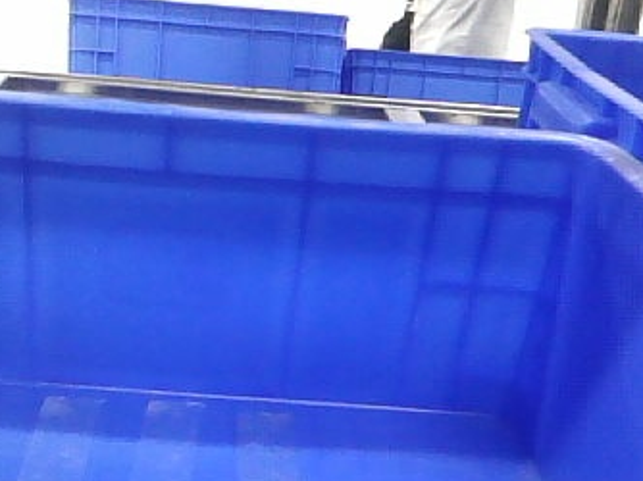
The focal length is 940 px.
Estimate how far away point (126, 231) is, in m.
0.451
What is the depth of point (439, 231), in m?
0.449
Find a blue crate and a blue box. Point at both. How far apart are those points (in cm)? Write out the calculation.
Blue crate: pixel (222, 45), depth ≈ 113.7 cm
Blue box: pixel (393, 74), depth ≈ 129.2 cm
Difference in the image plane ≈ 23.1 cm
Depth difference = 129.2 − 113.7 = 15.5 cm
Total distance = √(difference in the image plane² + depth difference²) = √(23.1² + 15.5²) = 27.8 cm
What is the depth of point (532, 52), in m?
0.673
